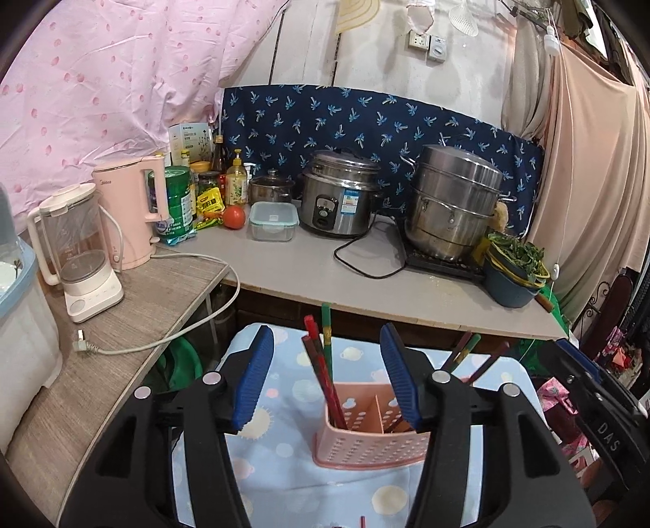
Would you say point x=208, y=274 is behind the rice cooker seen at x=337, y=199, depth-wise, from the camera's view? Answer yes or no. -> no
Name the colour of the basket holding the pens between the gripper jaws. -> The basket is pink.
Camera-to-dotted blue cloth seen at x=280, y=406 range? Roughly is fine. -> 14 inches
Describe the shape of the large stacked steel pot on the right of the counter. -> Round and cylindrical with a domed lid
I'm checking: the grey counter seen at x=309, y=272 further than 41 inches from the camera? Answer yes or no. -> no
What's the depth of point x=138, y=217 in this frame? Roughly is fine. -> 17 inches
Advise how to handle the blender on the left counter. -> Hold it upright and keep its cord clear
